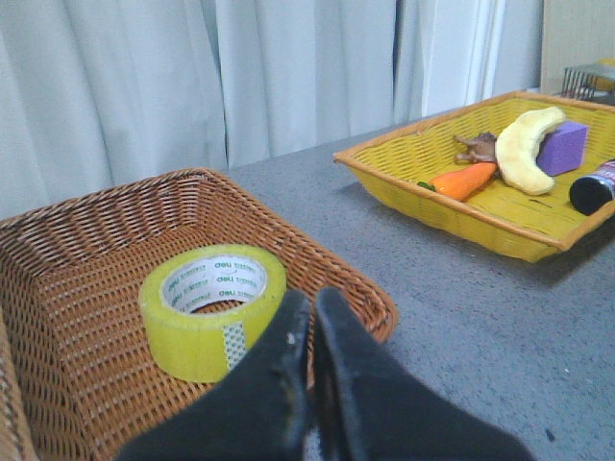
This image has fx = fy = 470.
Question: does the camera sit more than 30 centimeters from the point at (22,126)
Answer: yes

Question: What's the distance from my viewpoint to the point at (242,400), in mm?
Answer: Roughly 63 millimeters.

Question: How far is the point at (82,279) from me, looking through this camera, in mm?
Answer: Around 457 millimeters.

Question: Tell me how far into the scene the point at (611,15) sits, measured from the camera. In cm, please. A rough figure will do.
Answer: Roughly 106 centimeters from the viewpoint.

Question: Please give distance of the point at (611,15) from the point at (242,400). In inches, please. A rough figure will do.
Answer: They're about 51 inches apart.

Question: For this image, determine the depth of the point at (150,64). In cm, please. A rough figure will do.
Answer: Roughly 58 centimeters.

